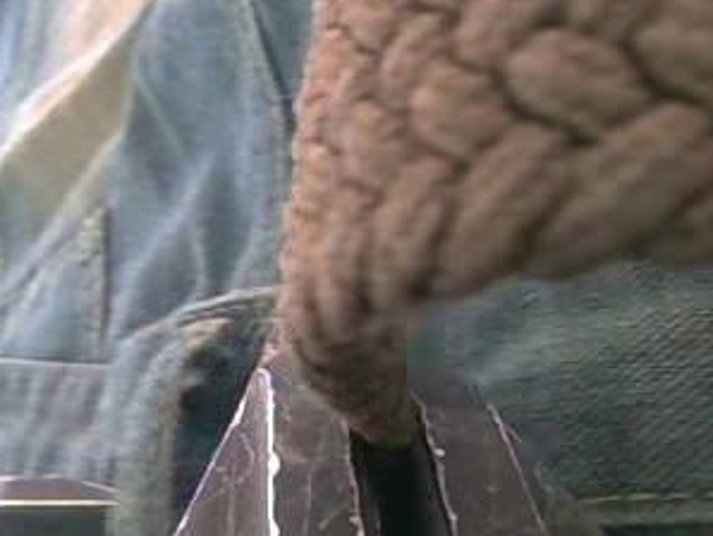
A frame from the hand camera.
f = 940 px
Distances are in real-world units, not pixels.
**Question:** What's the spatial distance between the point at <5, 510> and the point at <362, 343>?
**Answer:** 6.0 inches.

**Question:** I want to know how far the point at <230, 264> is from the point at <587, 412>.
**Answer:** 3.9 inches.

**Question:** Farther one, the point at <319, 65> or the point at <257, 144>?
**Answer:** The point at <257, 144>.

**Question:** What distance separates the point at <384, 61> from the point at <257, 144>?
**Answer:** 5.7 inches.

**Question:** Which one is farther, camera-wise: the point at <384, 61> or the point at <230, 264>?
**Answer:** The point at <230, 264>.

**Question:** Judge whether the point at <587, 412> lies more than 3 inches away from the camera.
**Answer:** Yes.

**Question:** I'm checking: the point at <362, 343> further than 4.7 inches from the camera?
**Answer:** No.

